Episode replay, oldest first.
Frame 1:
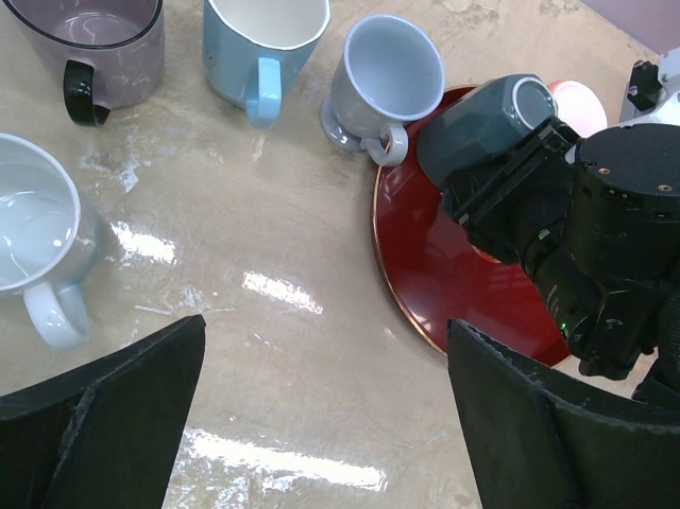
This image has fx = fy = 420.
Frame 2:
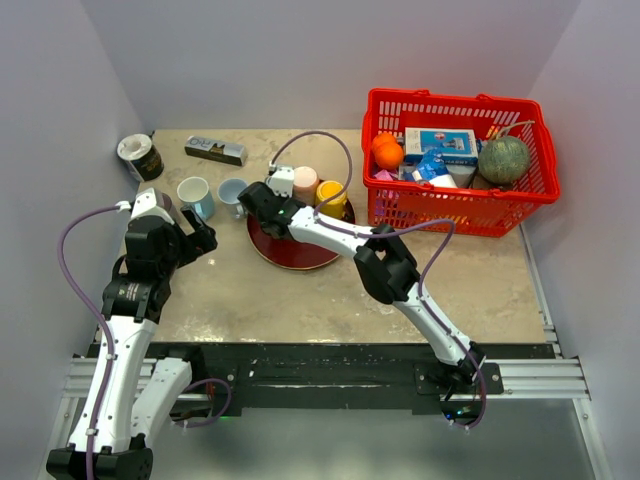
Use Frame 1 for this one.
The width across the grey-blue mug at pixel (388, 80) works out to 3 inches.
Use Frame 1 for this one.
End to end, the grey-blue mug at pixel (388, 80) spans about 5 inches.
